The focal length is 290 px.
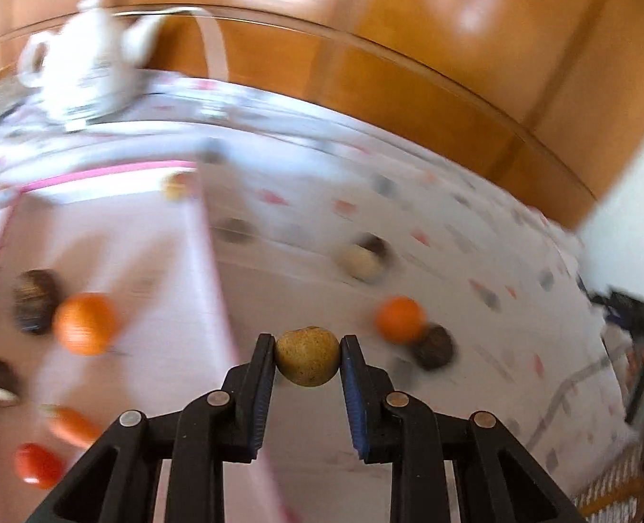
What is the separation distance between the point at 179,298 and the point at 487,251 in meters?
0.403

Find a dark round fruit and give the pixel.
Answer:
(35,299)

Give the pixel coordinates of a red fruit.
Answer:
(38, 465)

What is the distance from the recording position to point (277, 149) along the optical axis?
12.63 inches

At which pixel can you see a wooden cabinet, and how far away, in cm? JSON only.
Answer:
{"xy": [404, 29], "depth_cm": 32.5}

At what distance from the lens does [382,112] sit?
440 millimetres

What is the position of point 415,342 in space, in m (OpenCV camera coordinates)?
(0.077, 0.065, 0.225)

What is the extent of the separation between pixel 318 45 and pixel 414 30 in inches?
5.88

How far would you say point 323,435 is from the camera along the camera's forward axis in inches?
6.54

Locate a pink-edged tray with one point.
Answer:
(213, 267)

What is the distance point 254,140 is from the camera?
1.013 feet

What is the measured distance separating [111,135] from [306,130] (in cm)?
26.7

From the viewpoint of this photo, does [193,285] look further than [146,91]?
No

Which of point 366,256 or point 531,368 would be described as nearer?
point 366,256

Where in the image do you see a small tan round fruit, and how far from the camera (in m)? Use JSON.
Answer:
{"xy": [307, 356], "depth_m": 0.105}

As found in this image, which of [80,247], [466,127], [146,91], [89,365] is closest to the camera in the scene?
[89,365]

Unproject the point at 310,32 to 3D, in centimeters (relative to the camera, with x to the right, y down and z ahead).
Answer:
(-1.1, -34.5, 34.2)

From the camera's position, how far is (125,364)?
0.478ft

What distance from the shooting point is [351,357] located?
9.7 cm

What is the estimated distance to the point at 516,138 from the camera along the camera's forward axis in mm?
441

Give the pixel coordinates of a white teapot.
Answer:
(87, 63)

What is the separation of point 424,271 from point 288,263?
155 mm

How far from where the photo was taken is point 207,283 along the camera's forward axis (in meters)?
0.174
